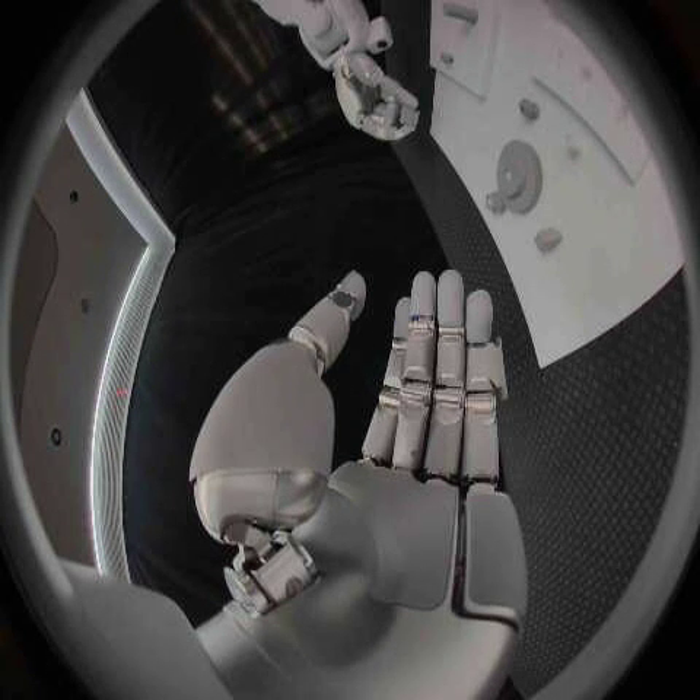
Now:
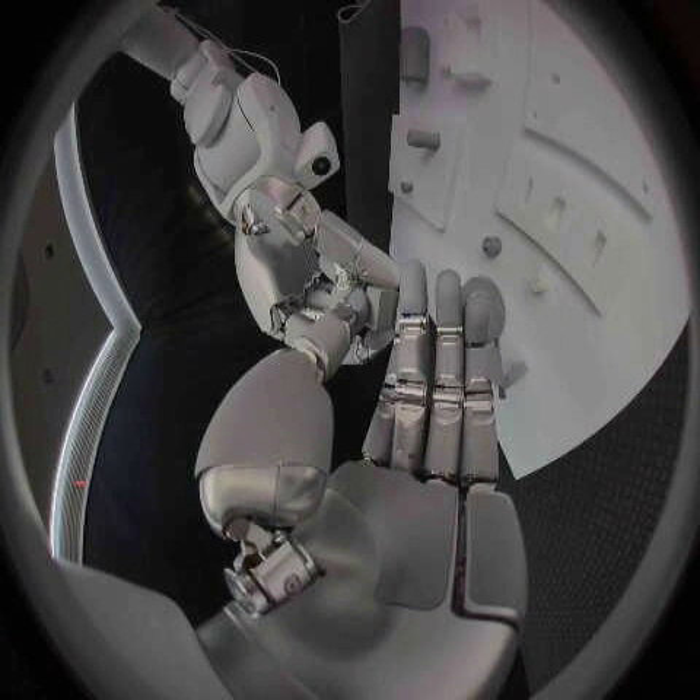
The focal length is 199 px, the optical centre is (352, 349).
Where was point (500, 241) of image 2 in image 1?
[537, 105]
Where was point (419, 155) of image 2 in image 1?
[458, 27]
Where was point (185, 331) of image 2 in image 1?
[221, 234]
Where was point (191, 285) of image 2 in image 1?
[224, 189]
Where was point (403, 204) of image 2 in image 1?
[444, 76]
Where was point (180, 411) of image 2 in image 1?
[218, 306]
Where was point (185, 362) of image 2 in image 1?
[223, 261]
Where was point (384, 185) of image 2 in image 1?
[425, 64]
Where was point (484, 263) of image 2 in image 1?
[522, 127]
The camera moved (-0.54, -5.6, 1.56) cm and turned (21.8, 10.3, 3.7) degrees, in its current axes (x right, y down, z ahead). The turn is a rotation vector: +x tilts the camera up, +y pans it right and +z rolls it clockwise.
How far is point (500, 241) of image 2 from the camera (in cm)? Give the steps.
Match in image 1: (537, 105)
Lens distortion: too large to triangulate
Estimated depth ≈ 14.0 cm
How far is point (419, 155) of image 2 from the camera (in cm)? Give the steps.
Match in image 1: (458, 27)
Lens distortion: too large to triangulate
Estimated depth ≈ 19.4 cm
